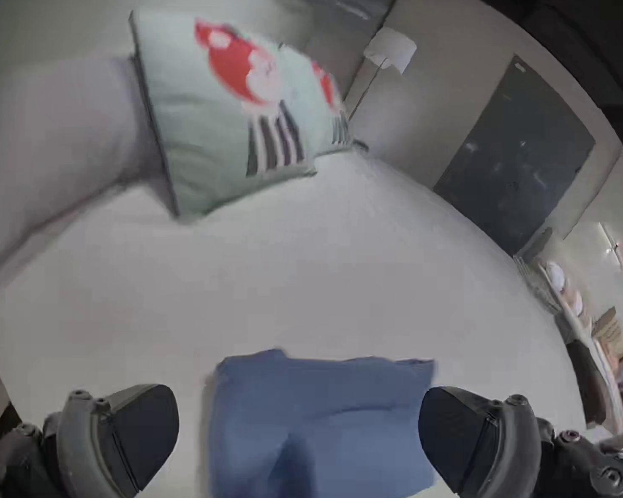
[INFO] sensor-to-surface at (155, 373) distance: 0.161 m
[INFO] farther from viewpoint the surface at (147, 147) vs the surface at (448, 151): the surface at (448, 151)
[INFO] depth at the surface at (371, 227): 0.511 m
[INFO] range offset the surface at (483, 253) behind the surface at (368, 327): 0.478 m
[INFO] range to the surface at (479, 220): 2.473 m
